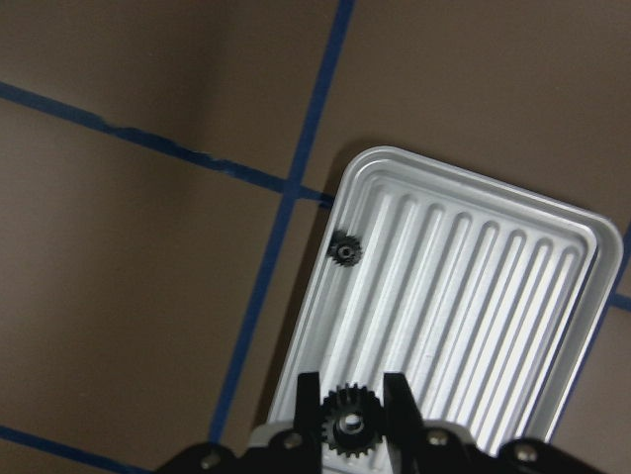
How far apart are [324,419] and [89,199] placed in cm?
25.3

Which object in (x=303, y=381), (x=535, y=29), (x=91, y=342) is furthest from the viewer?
(x=91, y=342)

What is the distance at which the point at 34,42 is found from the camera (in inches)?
11.67

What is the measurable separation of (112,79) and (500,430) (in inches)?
14.55

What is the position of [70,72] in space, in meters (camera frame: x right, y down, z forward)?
(-0.160, -0.107, 0.300)

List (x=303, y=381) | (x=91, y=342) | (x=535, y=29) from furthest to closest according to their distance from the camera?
1. (x=91, y=342)
2. (x=535, y=29)
3. (x=303, y=381)

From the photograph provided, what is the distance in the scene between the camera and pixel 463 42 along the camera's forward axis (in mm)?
300

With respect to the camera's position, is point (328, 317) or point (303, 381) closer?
point (303, 381)

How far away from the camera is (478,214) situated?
0.315 meters

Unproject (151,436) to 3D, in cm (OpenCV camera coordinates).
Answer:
(-12.1, 14.8, 34.0)

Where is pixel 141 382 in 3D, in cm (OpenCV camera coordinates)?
(-12.6, 10.5, 33.3)

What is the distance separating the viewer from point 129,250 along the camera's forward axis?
31.8cm

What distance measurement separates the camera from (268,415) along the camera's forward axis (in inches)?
13.08

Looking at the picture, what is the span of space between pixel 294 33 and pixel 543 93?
17.0cm

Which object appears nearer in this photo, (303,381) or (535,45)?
(303,381)

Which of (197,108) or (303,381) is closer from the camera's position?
(303,381)

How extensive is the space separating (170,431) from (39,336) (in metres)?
0.116

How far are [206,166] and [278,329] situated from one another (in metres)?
0.124

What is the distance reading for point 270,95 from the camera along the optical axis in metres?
0.304

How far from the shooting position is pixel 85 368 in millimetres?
331

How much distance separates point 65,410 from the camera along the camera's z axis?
33.6 cm

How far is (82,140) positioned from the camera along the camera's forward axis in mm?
306

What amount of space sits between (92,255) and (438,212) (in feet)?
0.789
